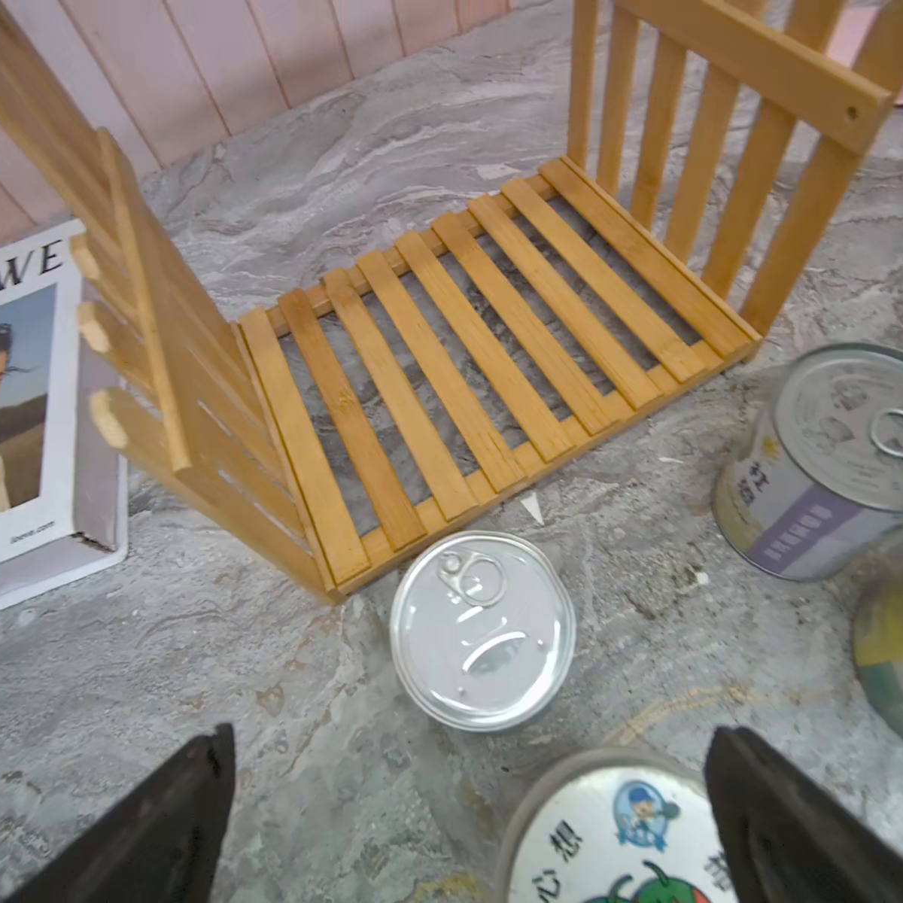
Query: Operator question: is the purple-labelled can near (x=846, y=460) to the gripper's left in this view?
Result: No.
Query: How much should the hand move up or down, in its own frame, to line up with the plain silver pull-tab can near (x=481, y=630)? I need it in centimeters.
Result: Down by 6.3 centimeters.
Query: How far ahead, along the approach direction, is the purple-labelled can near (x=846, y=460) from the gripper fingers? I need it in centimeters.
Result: 11.5 centimeters.
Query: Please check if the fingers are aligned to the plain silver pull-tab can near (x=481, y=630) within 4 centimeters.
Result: No.
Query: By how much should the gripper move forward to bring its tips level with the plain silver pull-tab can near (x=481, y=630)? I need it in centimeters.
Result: 9.3 centimeters.
